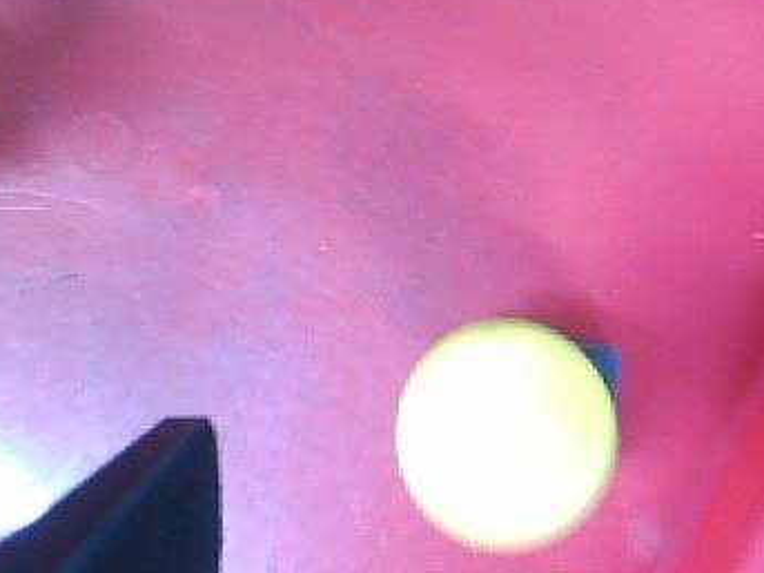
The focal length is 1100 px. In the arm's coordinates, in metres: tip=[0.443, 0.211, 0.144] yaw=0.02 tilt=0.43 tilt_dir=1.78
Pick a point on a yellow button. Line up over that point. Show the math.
Yellow button: at (508, 431)
Where the gripper would land: (572, 410)
Error right in the image ~ -0.011 m
Error up in the image ~ -0.004 m
Image right, in the arm's axes = (cos(yaw), sin(yaw)) = (cos(0.02), sin(0.02)) = (1.000, 0.020)
Image up, in the arm's axes = (-sin(yaw), cos(yaw)) = (-0.020, 1.000)
Move = error right * image right + error up * image up = -0.011 * (1.000, 0.020) + (-0.004) * (-0.020, 1.000) = (-0.011, -0.004) m
Goal = tip + move = (0.443, 0.211) + (-0.011, -0.004) = (0.432, 0.207) m
Distance to move = sqrt((-0.011)**2 + (-0.004)**2) = 0.012 m
Lined up before the move (within 0.02 m)? 0.012 < 0.02, so yes
